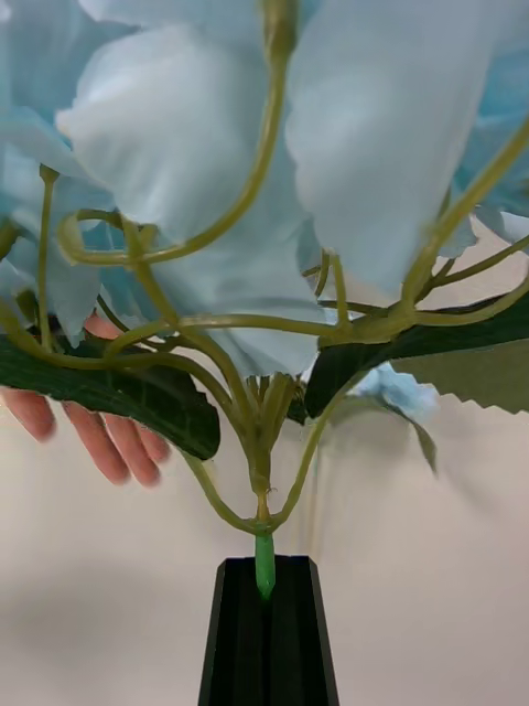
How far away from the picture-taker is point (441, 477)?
13.91 inches

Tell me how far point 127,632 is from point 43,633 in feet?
0.388

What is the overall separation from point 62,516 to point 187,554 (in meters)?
0.177

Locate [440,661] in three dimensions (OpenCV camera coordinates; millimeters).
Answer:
(138, 233, 326)

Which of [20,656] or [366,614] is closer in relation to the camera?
[366,614]

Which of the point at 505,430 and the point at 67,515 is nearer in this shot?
the point at 505,430

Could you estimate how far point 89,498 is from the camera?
0.494 m

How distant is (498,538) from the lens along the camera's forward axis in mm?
328

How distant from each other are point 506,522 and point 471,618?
7.7 cm

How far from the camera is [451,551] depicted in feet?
1.112

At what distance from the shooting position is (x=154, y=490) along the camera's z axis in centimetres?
46.1

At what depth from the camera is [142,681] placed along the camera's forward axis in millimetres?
418

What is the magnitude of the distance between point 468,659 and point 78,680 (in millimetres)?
385

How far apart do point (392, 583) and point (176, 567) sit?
0.209m

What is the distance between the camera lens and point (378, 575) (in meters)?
0.356

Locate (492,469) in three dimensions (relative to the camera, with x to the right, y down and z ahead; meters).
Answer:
(0.184, 0.091, 0.340)

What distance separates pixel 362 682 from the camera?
1.126 ft

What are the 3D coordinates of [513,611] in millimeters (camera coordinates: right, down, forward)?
(187, 189, 315)

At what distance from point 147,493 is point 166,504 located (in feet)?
0.092

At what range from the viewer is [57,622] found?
1.555ft
